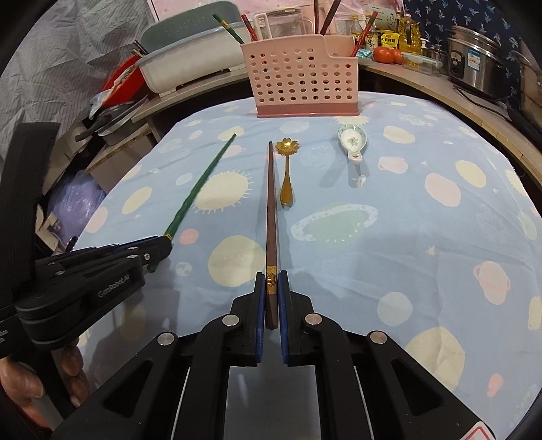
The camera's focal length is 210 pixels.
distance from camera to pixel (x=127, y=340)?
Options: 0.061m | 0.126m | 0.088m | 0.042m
0.126m
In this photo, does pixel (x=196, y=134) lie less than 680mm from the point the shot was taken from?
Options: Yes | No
Yes
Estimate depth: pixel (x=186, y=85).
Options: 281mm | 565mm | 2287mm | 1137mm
565mm
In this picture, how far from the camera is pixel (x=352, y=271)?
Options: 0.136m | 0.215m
0.136m
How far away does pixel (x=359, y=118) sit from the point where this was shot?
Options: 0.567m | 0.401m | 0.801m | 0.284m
0.284m
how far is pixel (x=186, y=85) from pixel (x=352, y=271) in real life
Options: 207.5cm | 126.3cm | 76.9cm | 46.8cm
76.9cm
